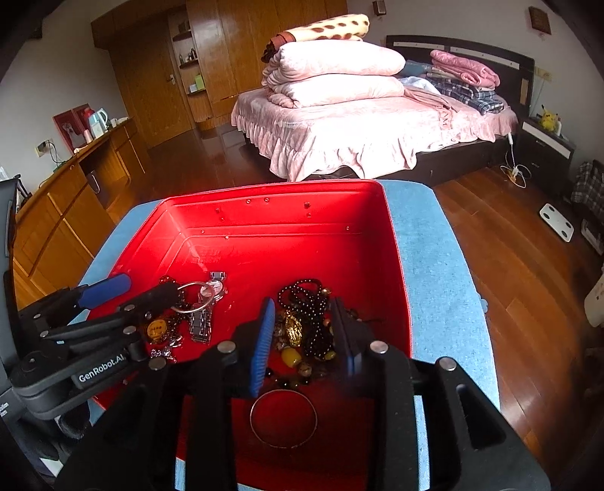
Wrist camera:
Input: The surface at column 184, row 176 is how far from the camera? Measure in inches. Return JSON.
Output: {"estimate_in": 70.9}
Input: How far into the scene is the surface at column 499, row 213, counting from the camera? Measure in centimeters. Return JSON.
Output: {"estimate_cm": 92.5}
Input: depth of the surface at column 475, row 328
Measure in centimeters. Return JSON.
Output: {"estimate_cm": 15.3}
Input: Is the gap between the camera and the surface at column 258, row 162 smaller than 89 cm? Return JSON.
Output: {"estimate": false}
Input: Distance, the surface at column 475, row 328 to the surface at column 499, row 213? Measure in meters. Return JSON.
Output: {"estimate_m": 1.241}
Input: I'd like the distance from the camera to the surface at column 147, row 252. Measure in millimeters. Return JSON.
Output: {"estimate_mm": 218}
